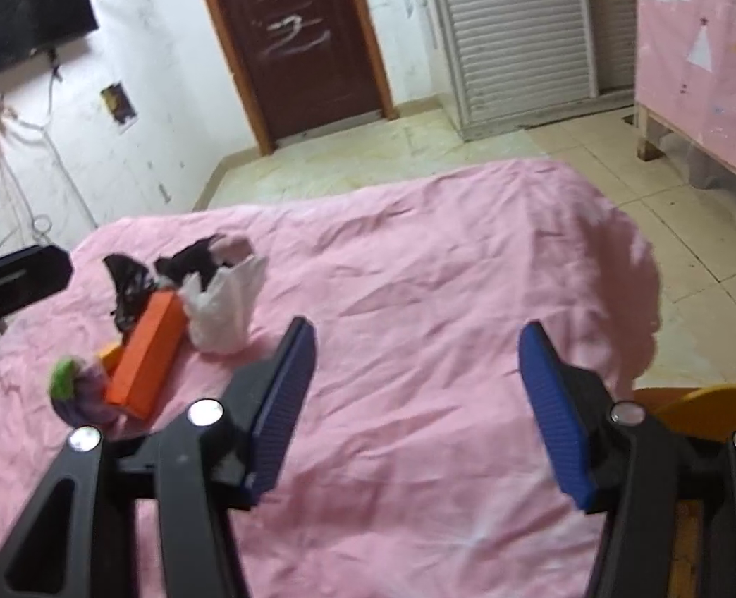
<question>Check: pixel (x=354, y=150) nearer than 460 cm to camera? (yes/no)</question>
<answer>yes</answer>
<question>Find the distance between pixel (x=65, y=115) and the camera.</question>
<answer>~122 cm</answer>
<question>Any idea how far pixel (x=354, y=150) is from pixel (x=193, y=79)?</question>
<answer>~114 cm</answer>
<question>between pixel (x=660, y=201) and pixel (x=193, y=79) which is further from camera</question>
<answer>pixel (x=193, y=79)</answer>
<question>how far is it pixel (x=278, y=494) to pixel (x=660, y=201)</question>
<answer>~162 cm</answer>
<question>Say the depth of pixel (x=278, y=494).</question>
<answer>~18 cm</answer>
